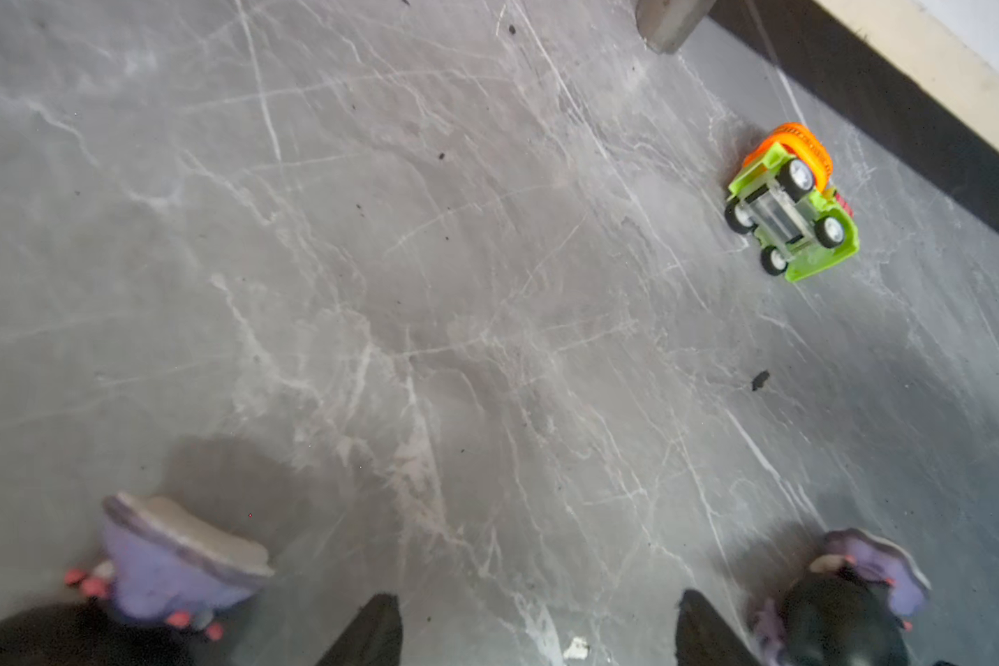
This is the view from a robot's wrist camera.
Homework: in the wrist camera image, how far above or below the gripper axis is the green-and-orange toy car?
A. down by 2.1 in
B. up by 2.1 in
Answer:
B
Gripper needs to go left or right to reach the green-and-orange toy car?
A. right
B. left
Answer:
A
In this picture, how far from the camera is the green-and-orange toy car?
A. 9.8 in
B. 6.8 in
Answer:
B
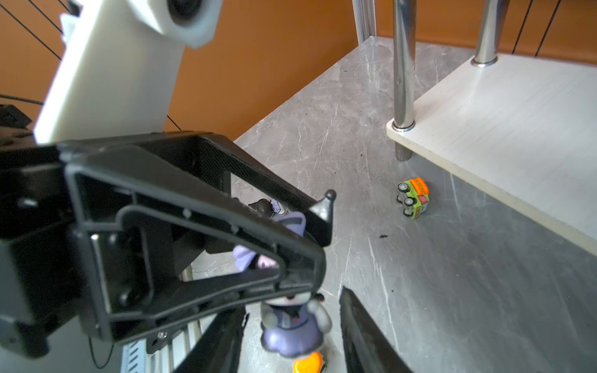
Gripper needs to go left or right to reach the green-and-orange car?
A. right
B. left
Answer:
A
In this picture, how far from the camera is the lilac figurine?
A. 3.3 in
B. 6.3 in
C. 11.9 in
D. 22.5 in
Answer:
A
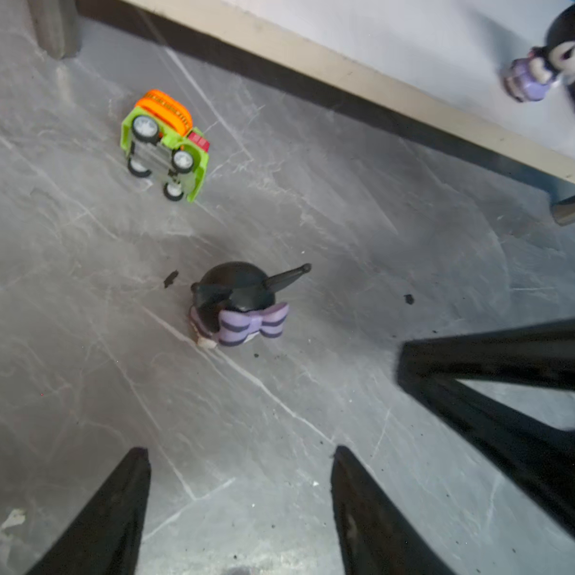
Gripper needs to go left or right to reach the car?
A. left
B. right
Answer:
A
In this picture, how far from the camera is the black-and-lilac figurine at x=236, y=310?
A. 5.1 in
B. 0.5 in
C. 2.4 in
D. 1.1 in
Answer:
A
